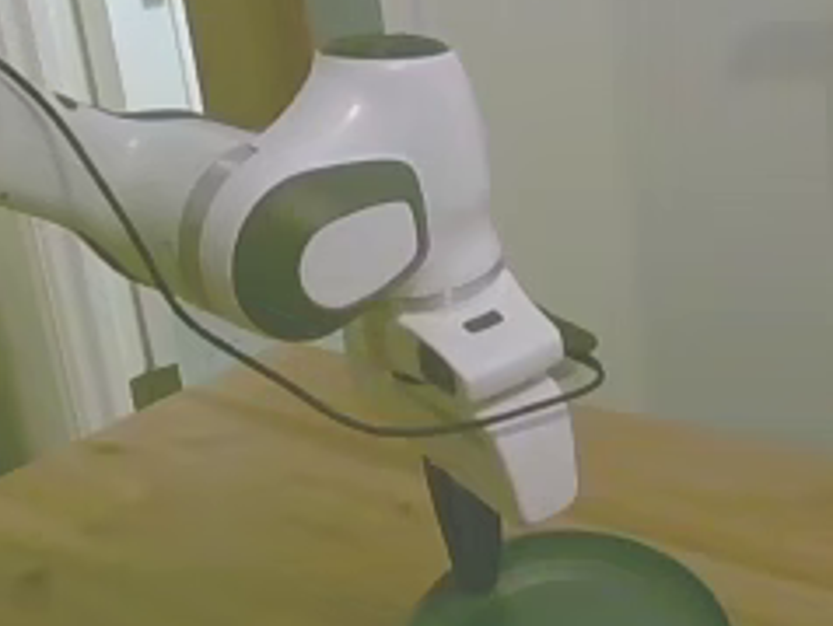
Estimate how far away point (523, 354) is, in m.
0.711
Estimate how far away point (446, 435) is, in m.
0.774
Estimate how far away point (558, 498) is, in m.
0.729
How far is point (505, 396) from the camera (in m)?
0.716
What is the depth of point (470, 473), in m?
0.762
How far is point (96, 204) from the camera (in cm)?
70.3
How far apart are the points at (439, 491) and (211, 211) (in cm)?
26.4
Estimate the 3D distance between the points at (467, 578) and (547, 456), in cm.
15.7
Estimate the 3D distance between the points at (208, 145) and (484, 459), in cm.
22.3
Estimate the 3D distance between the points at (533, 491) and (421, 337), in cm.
9.9
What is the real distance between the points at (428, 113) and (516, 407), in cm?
15.9
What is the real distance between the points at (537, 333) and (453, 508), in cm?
15.7
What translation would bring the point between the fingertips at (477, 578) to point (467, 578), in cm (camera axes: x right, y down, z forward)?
-0.6, -0.4, -1.3
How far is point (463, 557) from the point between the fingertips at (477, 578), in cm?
2.8
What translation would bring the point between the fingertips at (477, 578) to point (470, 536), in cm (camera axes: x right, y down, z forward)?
-0.4, -3.5, -3.4
